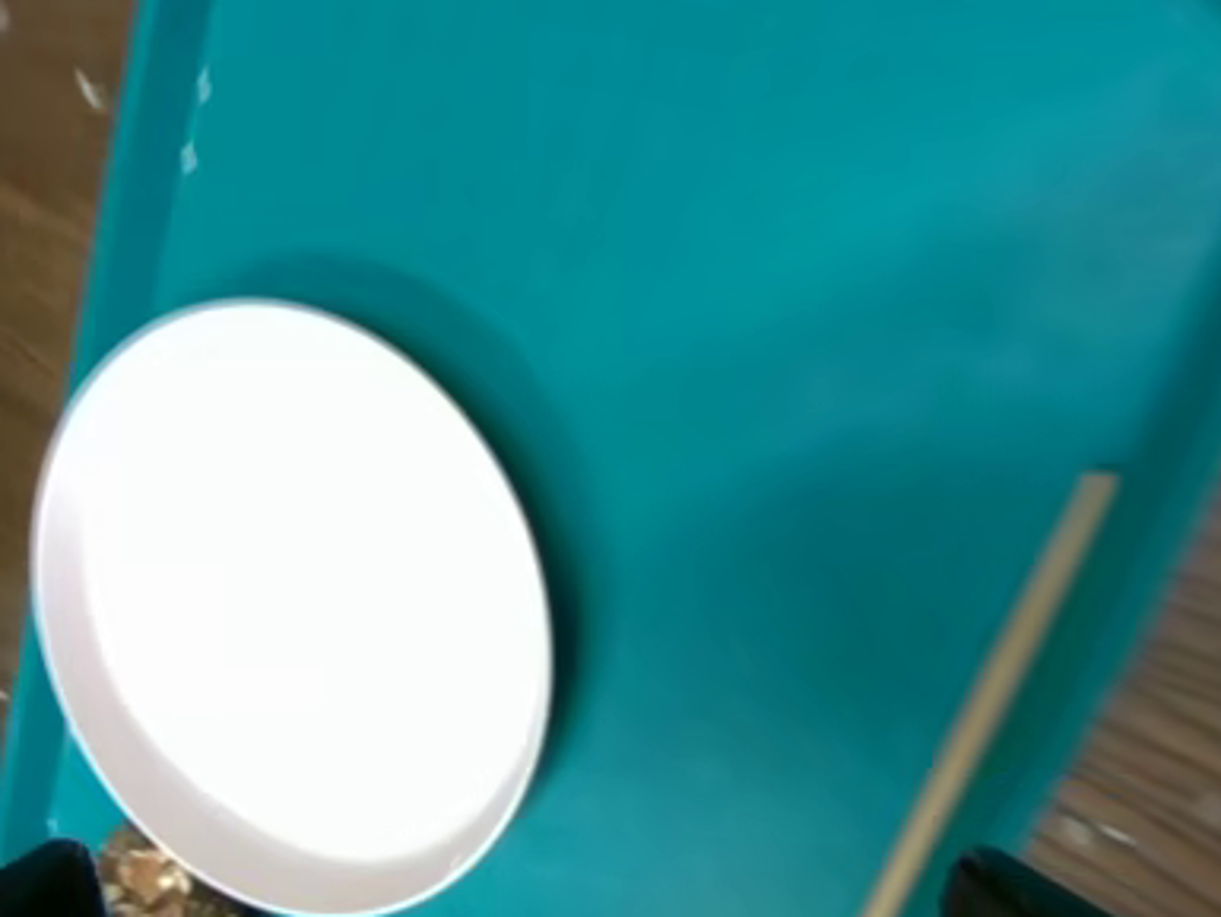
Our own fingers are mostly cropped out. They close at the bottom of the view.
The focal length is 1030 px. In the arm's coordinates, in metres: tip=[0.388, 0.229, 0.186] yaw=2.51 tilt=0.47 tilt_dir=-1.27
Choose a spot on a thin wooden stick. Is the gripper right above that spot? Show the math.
Thin wooden stick: pixel (987, 699)
Where the gripper would land: (799, 553)
Offset right in the picture: about 0.048 m
Offset up in the picture: about -0.033 m
Picture right, in the arm's axes = (cos(yaw), sin(yaw)) = (cos(2.51), sin(2.51)) = (-0.807, 0.590)
Picture up, in the arm's axes = (-sin(yaw), cos(yaw)) = (-0.590, -0.807)
Move = offset right * picture right + offset up * picture up = 0.048 * (-0.807, 0.590) + (-0.033) * (-0.590, -0.807) = (-0.019, 0.055) m
New position = tip + move = (0.388, 0.229) + (-0.019, 0.055) = (0.369, 0.284) m
Distance to move = sqrt((-0.019)^2 + 0.055^2) = 0.058 m
Lined up (within 0.02 m)? 0.058 >= 0.02, so no
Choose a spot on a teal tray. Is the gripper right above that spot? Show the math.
Teal tray: pixel (832, 236)
Where the gripper would land: (799, 553)
Offset right in the picture: about 0.005 m
Offset up in the picture: about 0.080 m
Picture right, in the arm's axes = (cos(yaw), sin(yaw)) = (cos(2.51), sin(2.51)) = (-0.807, 0.590)
Picture up, in the arm's axes = (-sin(yaw), cos(yaw)) = (-0.590, -0.807)
Move = offset right * picture right + offset up * picture up = 0.005 * (-0.807, 0.590) + 0.080 * (-0.590, -0.807) = (-0.051, -0.062) m
New position = tip + move = (0.388, 0.229) + (-0.051, -0.062) = (0.337, 0.167) m
Distance to move = sqrt((-0.051)^2 + (-0.062)^2) = 0.080 m
Lined up (within 0.02 m)? 0.080 >= 0.02, so no
